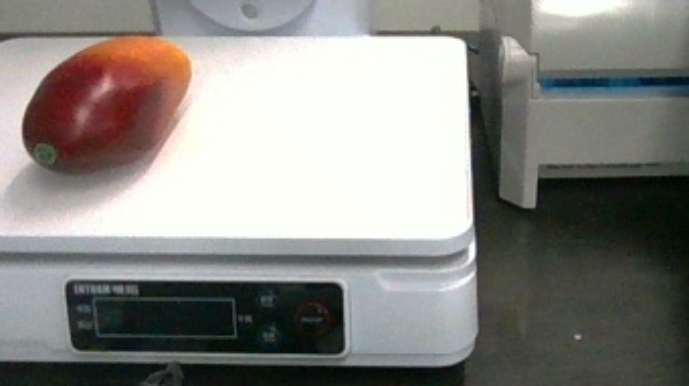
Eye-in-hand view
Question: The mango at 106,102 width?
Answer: 7.7 cm

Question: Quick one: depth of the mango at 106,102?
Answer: 39.6 cm

